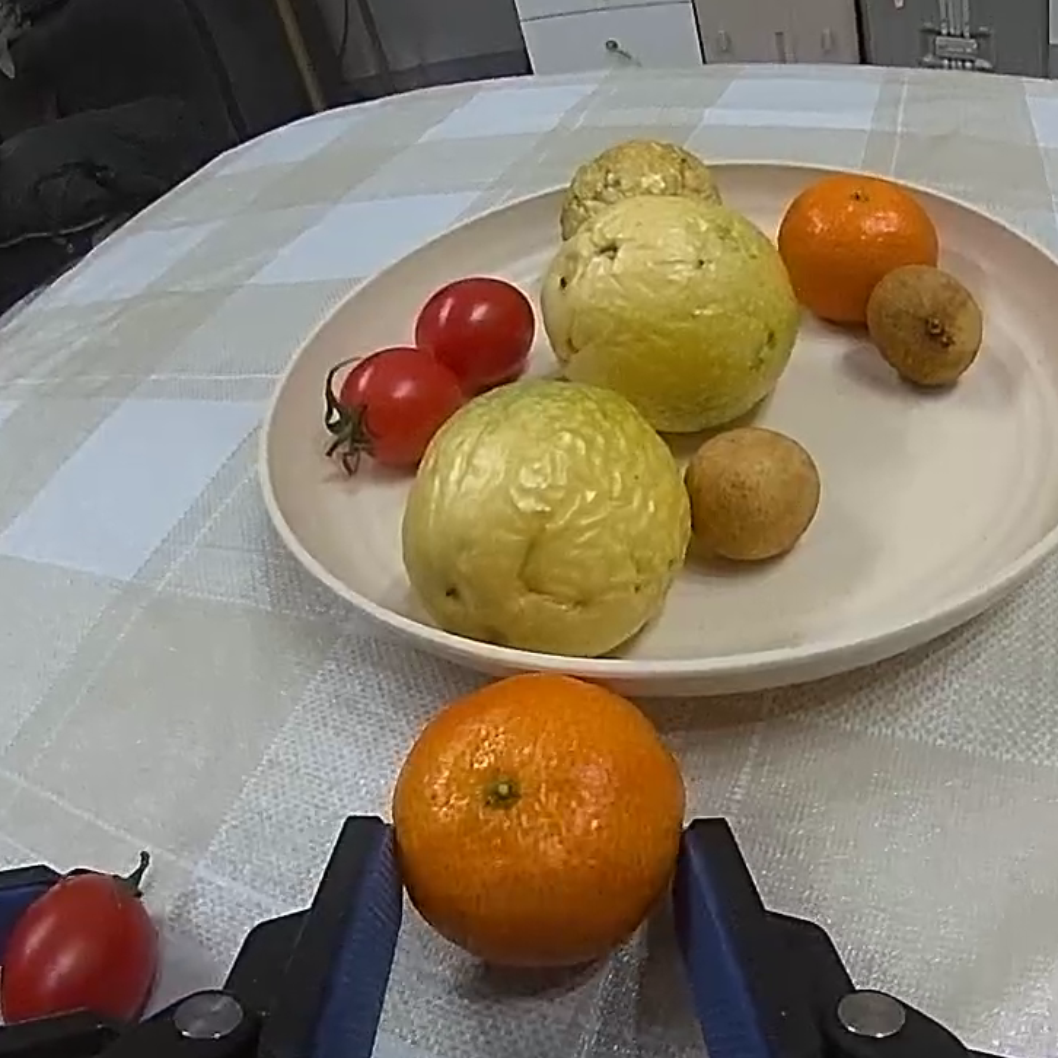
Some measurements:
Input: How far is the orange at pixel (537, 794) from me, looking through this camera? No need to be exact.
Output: 118 millimetres
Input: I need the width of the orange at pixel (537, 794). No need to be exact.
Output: 41 millimetres
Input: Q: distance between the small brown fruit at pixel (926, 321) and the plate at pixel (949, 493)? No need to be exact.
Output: 44 millimetres
